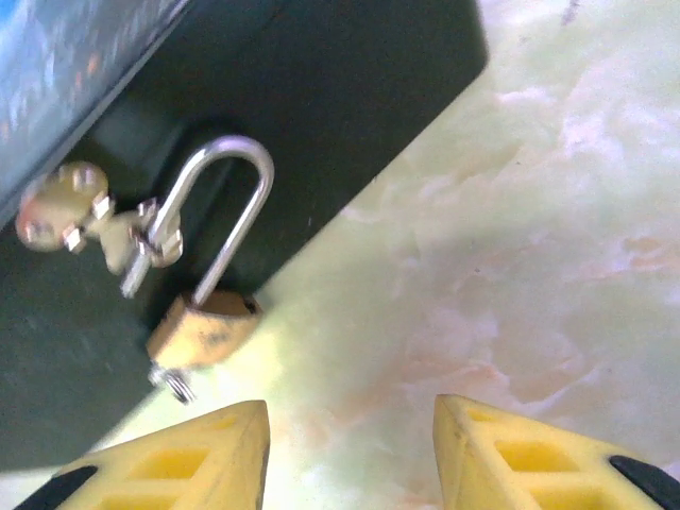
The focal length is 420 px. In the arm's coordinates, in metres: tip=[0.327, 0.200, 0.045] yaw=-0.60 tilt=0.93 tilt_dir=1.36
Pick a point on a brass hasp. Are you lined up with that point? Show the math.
Brass hasp: pixel (64, 218)
Going straight down, the gripper lands at: (402, 420)
Error right in the picture ≈ -0.047 m
Error up in the picture ≈ 0.042 m
Picture right, in the arm's axes = (cos(yaw), sin(yaw)) = (cos(-0.60), sin(-0.60)) = (0.825, -0.565)
Picture up, in the arm's axes = (-sin(yaw), cos(yaw)) = (0.565, 0.825)
Move = error right × picture right + error up × picture up = -0.047 × (0.825, -0.565) + 0.042 × (0.565, 0.825) = (-0.015, 0.061) m
Goal = tip + move = (0.327, 0.200) + (-0.015, 0.061) = (0.312, 0.261) m
Length of the move = √((-0.015)² + 0.061²) = 0.063 m
Lined up (within 0.02 m)? 0.063 ≥ 0.02, so no
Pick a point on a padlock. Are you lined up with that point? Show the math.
Padlock: pixel (203, 325)
Going straight down, the gripper lands at: (402, 420)
Error right in the picture ≈ -0.054 m
Error up in the picture ≈ 0.029 m
Picture right, in the arm's axes = (cos(yaw), sin(yaw)) = (cos(-0.60), sin(-0.60)) = (0.825, -0.565)
Picture up, in the arm's axes = (-sin(yaw), cos(yaw)) = (0.565, 0.825)
Move = error right × picture right + error up × picture up = -0.054 × (0.825, -0.565) + 0.029 × (0.565, 0.825) = (-0.028, 0.054) m
Goal = tip + move = (0.327, 0.200) + (-0.028, 0.054) = (0.299, 0.254) m
Length of the move = √((-0.028)² + 0.054²) = 0.061 m
Lined up (within 0.02 m)? 0.061 ≥ 0.02, so no
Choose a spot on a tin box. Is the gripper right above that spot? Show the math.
Tin box: pixel (319, 96)
Going straight down, the gripper lands at: (402, 420)
Error right in the picture ≈ 0.000 m
Error up in the picture ≈ 0.083 m
Picture right, in the arm's axes = (cos(yaw), sin(yaw)) = (cos(-0.60), sin(-0.60)) = (0.825, -0.565)
Picture up, in the arm's axes = (-sin(yaw), cos(yaw)) = (0.565, 0.825)
Move = error right × picture right + error up × picture up = 0.000 × (0.825, -0.565) + 0.083 × (0.565, 0.825) = (0.047, 0.068) m
Goal = tip + move = (0.327, 0.200) + (0.047, 0.068) = (0.374, 0.268) m
Length of the move = √(0.047² + 0.068²) = 0.083 m
Lined up (within 0.02 m)? 0.083 ≥ 0.02, so no
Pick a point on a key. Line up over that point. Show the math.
Key: pixel (175, 386)
Going straight down, the gripper lands at: (402, 420)
Error right in the picture ≈ -0.083 m
Error up in the picture ≈ 0.013 m
Picture right, in the arm's axes = (cos(yaw), sin(yaw)) = (cos(-0.60), sin(-0.60)) = (0.825, -0.565)
Picture up, in the arm's axes = (-sin(yaw), cos(yaw)) = (0.565, 0.825)
Move = error right × picture right + error up × picture up = -0.083 × (0.825, -0.565) + 0.013 × (0.565, 0.825) = (-0.061, 0.058) m
Goal = tip + move = (0.327, 0.200) + (-0.061, 0.058) = (0.266, 0.258) m
Length of the move = √((-0.061)² + 0.058²) = 0.084 m
Lined up to begin with (within 0.02 m)? 0.084 ≥ 0.02, so no
